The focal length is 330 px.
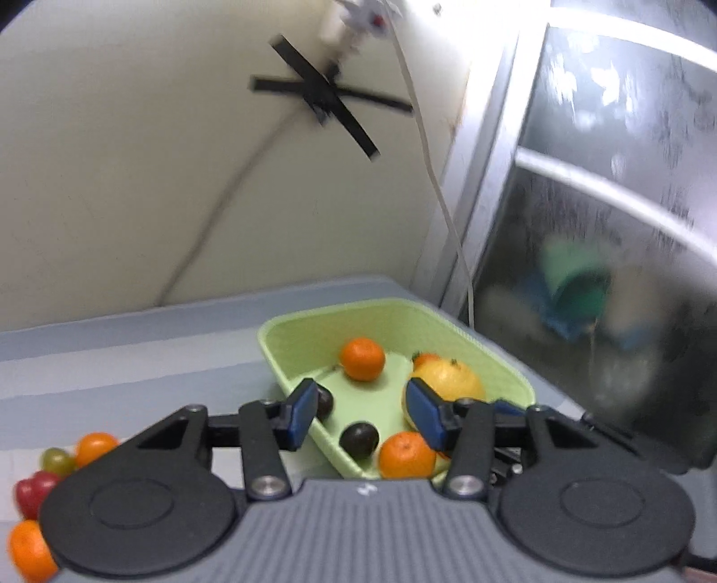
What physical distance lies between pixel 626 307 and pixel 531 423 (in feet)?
1.421

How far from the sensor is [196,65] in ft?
0.761

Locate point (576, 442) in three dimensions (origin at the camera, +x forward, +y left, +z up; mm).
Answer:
(72, -56, -36)

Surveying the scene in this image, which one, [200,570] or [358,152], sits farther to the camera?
[358,152]

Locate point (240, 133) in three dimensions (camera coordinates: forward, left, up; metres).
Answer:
(0.305, 0.135, 0.187)

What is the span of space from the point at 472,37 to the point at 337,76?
278mm

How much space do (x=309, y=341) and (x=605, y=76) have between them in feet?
1.802

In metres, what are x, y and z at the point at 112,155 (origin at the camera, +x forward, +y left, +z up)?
(0.229, 0.247, 0.148)

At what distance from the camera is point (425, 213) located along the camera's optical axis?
0.543 meters

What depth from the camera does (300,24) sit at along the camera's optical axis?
0.263 metres

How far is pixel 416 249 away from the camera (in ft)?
1.895

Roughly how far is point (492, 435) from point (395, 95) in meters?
0.446

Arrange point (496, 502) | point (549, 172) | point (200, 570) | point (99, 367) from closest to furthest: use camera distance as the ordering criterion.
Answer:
1. point (200, 570)
2. point (496, 502)
3. point (99, 367)
4. point (549, 172)

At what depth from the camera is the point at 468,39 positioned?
15.42 inches

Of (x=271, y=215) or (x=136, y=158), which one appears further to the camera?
(x=271, y=215)

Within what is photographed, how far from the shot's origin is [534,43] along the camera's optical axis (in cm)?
36.3

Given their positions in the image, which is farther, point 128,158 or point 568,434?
point 128,158

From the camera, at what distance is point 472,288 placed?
54.2cm

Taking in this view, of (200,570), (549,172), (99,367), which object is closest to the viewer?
(200,570)

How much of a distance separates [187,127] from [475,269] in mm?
488

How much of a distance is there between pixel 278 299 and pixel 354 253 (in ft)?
0.462

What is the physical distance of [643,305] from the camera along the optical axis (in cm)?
34.7

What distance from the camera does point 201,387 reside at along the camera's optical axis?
0.248 metres
